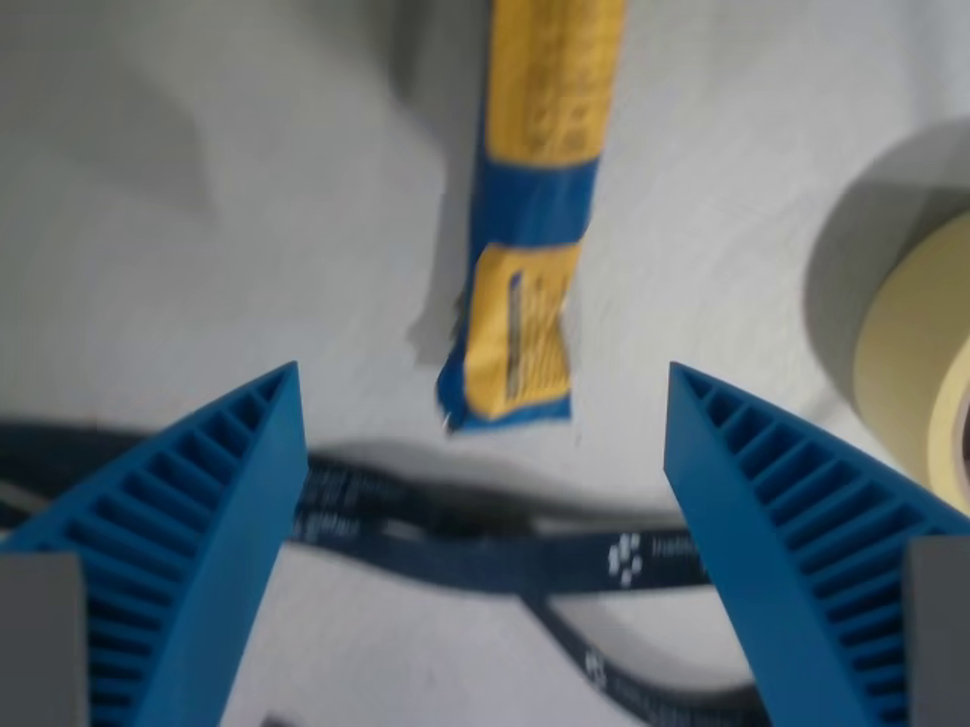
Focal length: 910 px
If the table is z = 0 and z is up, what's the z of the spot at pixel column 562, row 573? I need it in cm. Approx. 1.7 centimeters
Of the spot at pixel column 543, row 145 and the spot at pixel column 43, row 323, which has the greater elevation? The spot at pixel column 543, row 145
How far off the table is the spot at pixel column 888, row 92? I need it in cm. Approx. 0.0 centimeters
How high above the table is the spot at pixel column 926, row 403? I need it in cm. Approx. 4.6 centimeters
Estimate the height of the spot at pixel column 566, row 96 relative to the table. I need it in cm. Approx. 3.7 centimeters
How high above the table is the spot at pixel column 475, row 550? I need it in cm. Approx. 2.0 centimeters
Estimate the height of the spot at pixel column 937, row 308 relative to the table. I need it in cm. Approx. 3.3 centimeters
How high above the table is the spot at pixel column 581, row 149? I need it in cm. Approx. 3.4 centimeters
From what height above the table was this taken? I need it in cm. Approx. 26.2 centimeters
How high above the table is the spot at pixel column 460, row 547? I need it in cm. Approx. 2.0 centimeters
